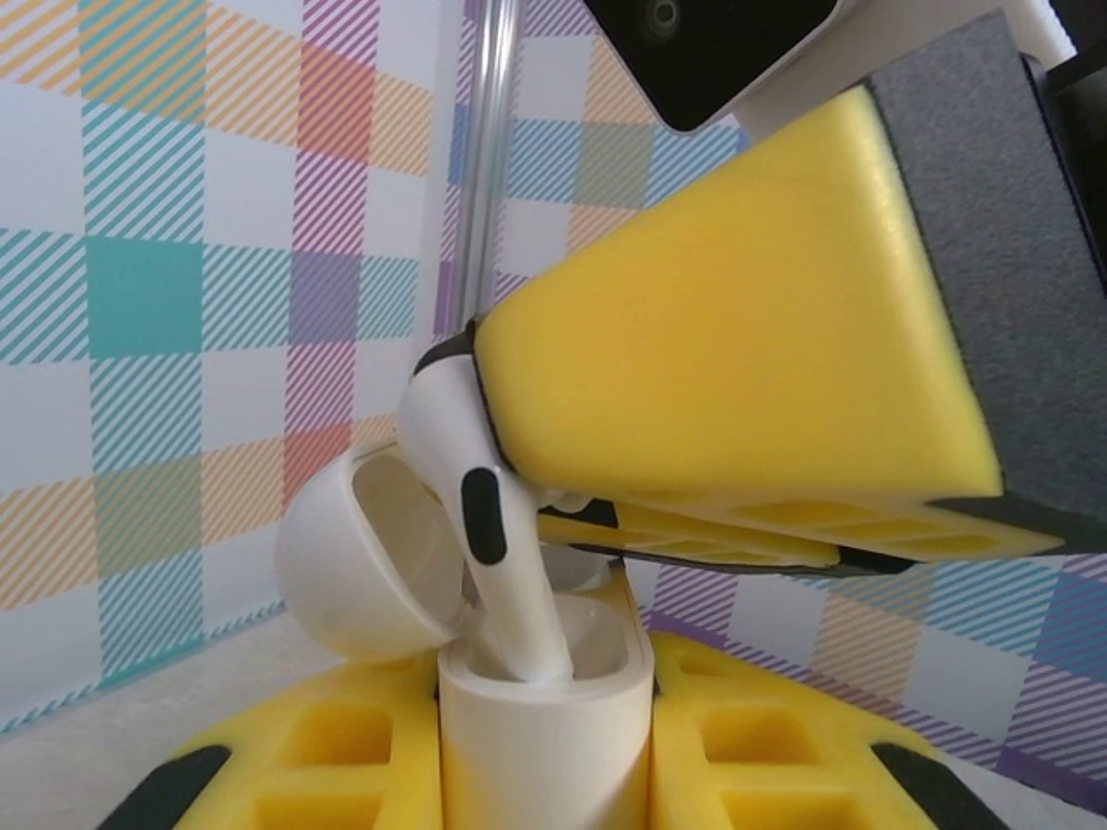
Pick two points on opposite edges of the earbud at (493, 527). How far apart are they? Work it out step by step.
Real span ≈ 3.4 cm
Endpoints: (419, 370), (564, 678)
Span in the image = √((564 - 419)² + (678 - 370)²) = 340 px
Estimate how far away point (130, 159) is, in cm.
48.1
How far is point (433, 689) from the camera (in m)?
0.079
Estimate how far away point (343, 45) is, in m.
0.614
